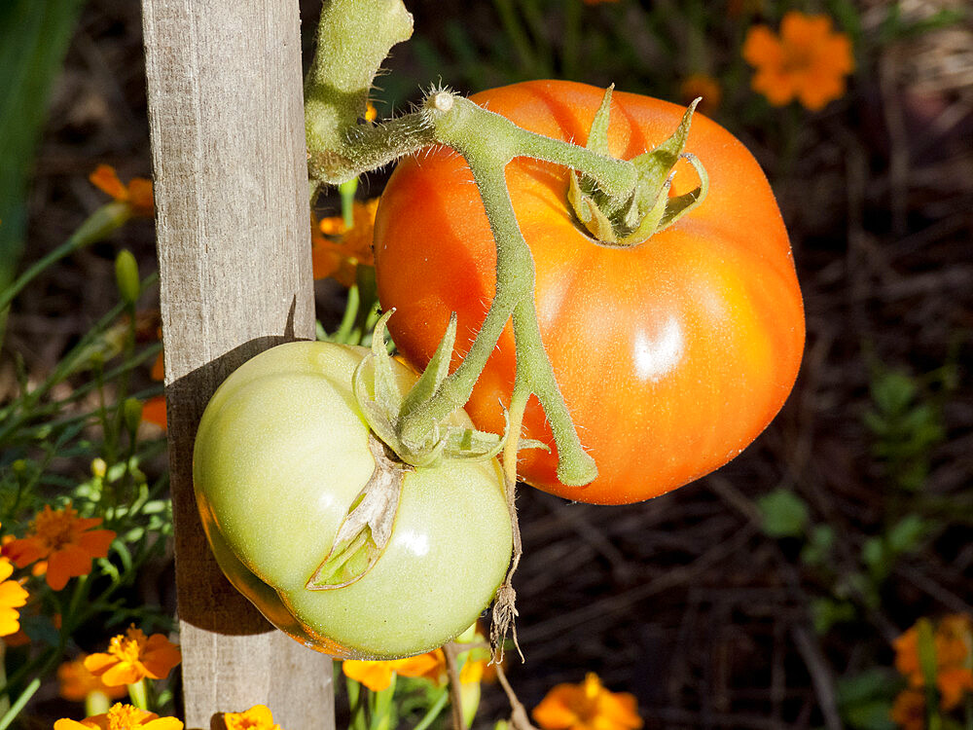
distance from the unripe green tomato @ (312, 488) to the narrow leaf @ (600, 126) is roughly 84 millimetres
The unripe green tomato @ (312, 488) has a depth from the camera of 250 millimetres.
Seen from the camera, the ripe orange tomato @ (602, 306) lies at a depth of 269 millimetres.
The 3D distance between the ripe orange tomato @ (602, 306) and the green calyx @ (402, 405) comes to 43 millimetres.
The vector from the surface at (593, 374) to the surface at (479, 283) has a length of 27 millimetres.
